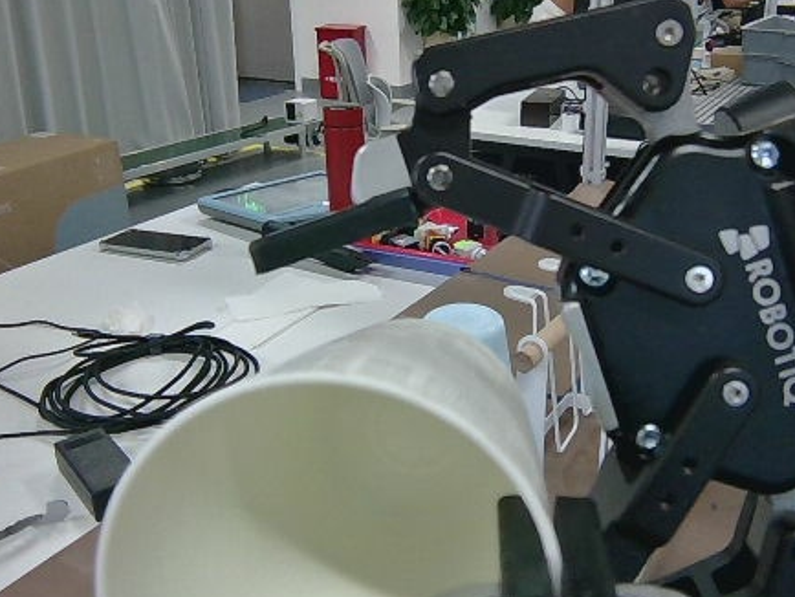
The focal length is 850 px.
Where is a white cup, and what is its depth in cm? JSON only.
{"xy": [325, 493], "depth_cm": 20.7}
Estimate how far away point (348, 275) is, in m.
1.252
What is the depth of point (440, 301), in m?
0.987
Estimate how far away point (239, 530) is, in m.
0.190
